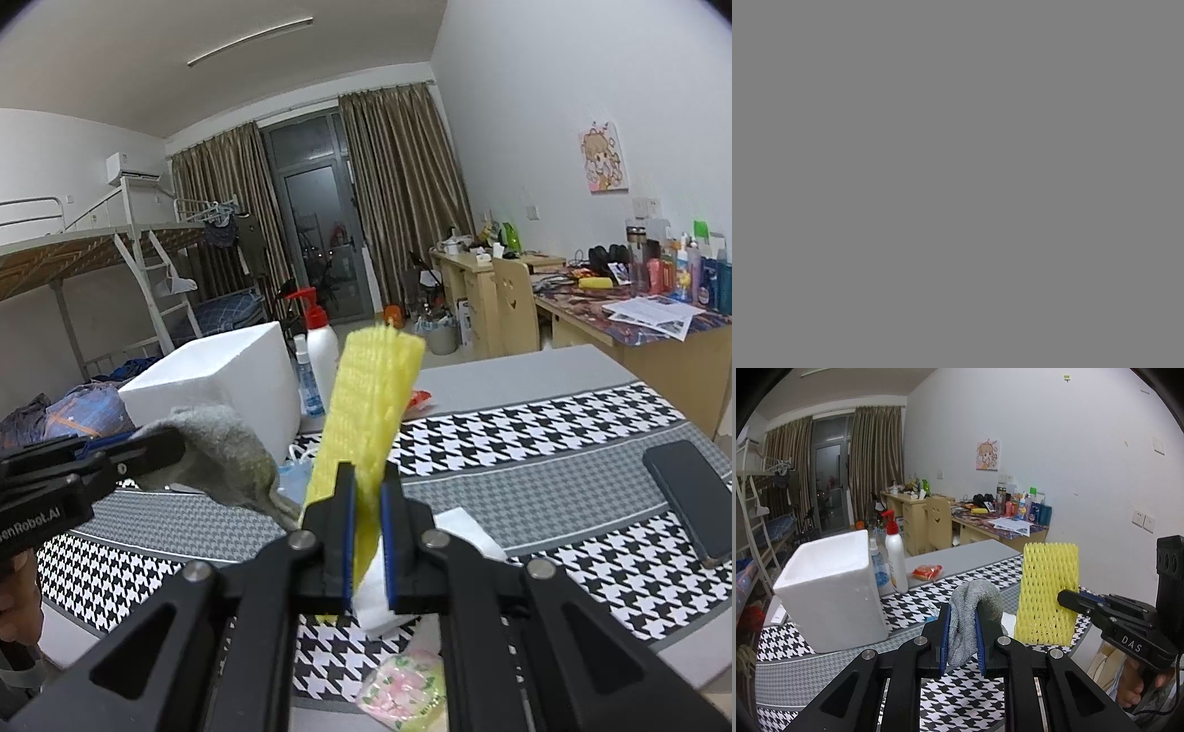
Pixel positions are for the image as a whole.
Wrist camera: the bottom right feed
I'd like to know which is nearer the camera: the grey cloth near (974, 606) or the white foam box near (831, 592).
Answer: the grey cloth
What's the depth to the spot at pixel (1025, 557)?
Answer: 18.1 cm
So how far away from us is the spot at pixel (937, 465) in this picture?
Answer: 213.8 cm
